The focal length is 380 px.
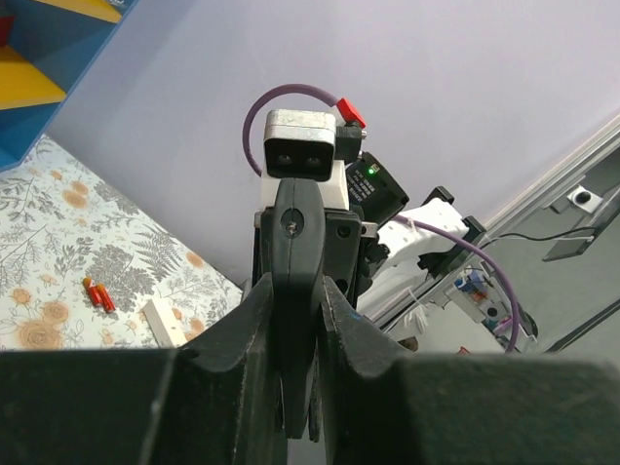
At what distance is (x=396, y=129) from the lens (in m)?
0.756

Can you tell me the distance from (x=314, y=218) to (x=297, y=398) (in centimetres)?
6.2

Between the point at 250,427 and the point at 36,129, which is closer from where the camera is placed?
the point at 250,427

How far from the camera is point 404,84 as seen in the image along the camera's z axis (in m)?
0.724

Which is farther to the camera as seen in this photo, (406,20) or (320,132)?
(406,20)

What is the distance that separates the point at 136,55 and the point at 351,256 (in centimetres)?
65.6

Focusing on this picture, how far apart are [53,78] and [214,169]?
1.019ft

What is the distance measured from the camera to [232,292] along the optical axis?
775 millimetres

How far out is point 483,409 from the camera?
0.102 feet

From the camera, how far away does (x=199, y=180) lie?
772 millimetres

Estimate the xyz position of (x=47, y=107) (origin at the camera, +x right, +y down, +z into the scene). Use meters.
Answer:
(-0.368, -0.175, 0.524)

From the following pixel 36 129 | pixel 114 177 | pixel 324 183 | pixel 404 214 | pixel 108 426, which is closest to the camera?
pixel 108 426

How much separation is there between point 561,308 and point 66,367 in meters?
3.226

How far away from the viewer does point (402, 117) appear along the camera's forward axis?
2.453 ft

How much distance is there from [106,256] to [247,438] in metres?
0.586

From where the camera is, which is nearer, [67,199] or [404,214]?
[404,214]

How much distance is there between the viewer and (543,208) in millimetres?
805

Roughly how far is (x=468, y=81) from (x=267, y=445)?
2.590ft

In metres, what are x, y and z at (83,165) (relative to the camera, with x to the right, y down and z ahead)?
(-0.420, -0.125, 0.695)

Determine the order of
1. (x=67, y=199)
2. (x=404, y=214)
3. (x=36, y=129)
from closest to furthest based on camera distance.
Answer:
(x=404, y=214) → (x=36, y=129) → (x=67, y=199)

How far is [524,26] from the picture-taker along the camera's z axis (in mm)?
695

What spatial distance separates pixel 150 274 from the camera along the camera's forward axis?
62.0 centimetres

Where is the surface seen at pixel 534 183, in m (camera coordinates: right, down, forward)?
(0.474, -0.103, 0.810)
